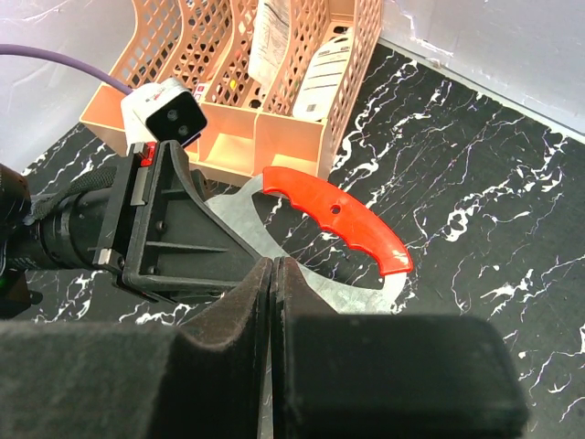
Input: What side-to-side motion aligns the claw with the red grip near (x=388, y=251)? I need it in cm. A rough figure will do. Format: JSON Positive means right.
Output: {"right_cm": 7}
Input: What's the forward offset of the red grip from the fingertips along the tool axis? I need it in cm. A rough figure will do. Format: JSON
Output: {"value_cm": 4}
